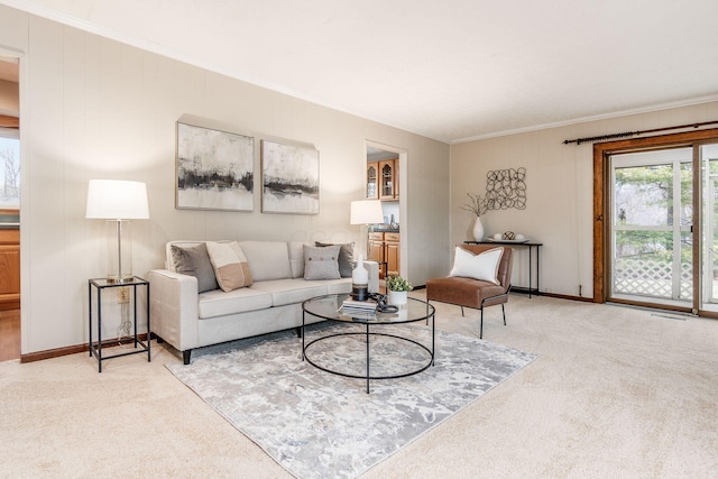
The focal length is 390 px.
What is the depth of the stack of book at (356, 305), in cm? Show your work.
Endpoints: (340, 306), (377, 307)
Real size ≈ 24.9 cm
Size in the image = √((377 - 340)² + (307 - 306)²) = 37 px
Depth = focal length · real size / size in the image = 390 · 24.9 / 37 = 262.5 cm
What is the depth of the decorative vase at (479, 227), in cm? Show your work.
Endpoints: (478, 216), (478, 241)
Real size ≈ 38.7 cm
Size in the image = 241 - 216 = 25 px
Depth = focal length · real size / size in the image = 390 · 38.7 / 25 = 603.7 cm
